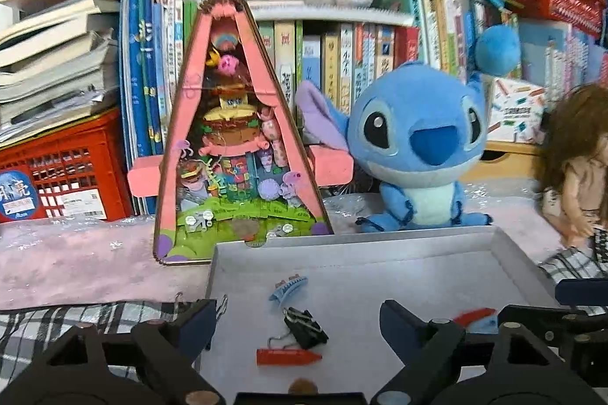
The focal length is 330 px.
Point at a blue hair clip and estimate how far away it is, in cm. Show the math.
Location: (283, 288)
Opposite edges: (273, 300), (299, 276)
Apparent span = √((299 - 273)² + (300 - 276)²) = 35 px
Actual span ≈ 3.0 cm
Depth = focal length · actual span / apparent span = 330 · 3.0 / 35 = 28.3 cm
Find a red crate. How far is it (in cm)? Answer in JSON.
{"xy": [69, 170], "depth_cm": 32.5}
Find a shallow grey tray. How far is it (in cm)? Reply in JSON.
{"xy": [449, 273], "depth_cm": 29.1}
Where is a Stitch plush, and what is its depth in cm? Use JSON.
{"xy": [415, 130], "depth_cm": 26.1}
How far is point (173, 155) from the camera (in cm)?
25.4
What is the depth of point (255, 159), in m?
0.285
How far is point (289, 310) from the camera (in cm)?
24.0
